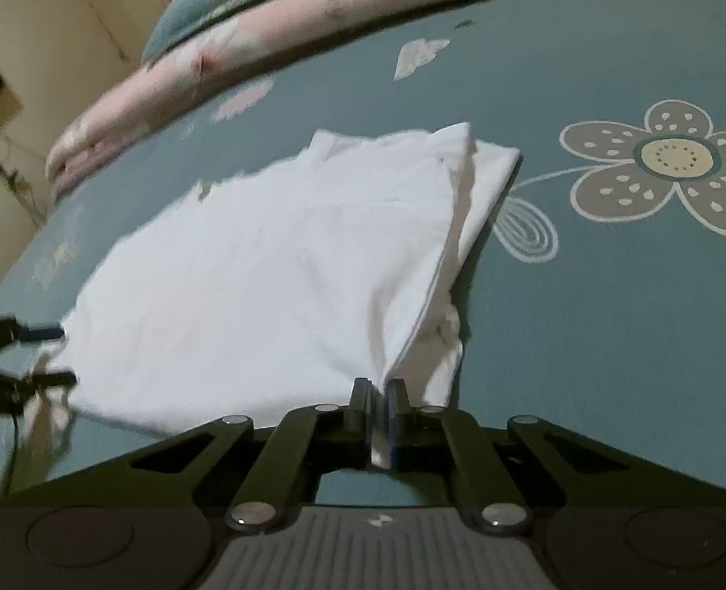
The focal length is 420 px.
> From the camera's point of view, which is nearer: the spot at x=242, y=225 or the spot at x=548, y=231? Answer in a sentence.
Comparing how far the spot at x=242, y=225 and the spot at x=548, y=231 are from the camera, the nearer is the spot at x=548, y=231.
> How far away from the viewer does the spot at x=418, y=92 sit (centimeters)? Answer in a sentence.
Looking through the camera, the spot at x=418, y=92 is about 39.7 cm away.
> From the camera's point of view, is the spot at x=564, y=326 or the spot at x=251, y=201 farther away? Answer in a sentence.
In this photo, of the spot at x=251, y=201 and the spot at x=564, y=326, the more distant one is the spot at x=251, y=201.
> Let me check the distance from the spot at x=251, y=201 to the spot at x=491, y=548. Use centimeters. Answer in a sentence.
The Euclidean distance from the spot at x=251, y=201 to the spot at x=491, y=548 measures 37.1 cm.
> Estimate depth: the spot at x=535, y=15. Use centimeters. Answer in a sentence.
In camera coordinates, the spot at x=535, y=15 has a depth of 43.6 cm.
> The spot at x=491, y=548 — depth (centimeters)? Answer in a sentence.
The spot at x=491, y=548 has a depth from the camera of 4.9 cm.
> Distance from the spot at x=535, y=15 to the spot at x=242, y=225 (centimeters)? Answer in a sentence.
The distance from the spot at x=242, y=225 to the spot at x=535, y=15 is 45.7 cm.
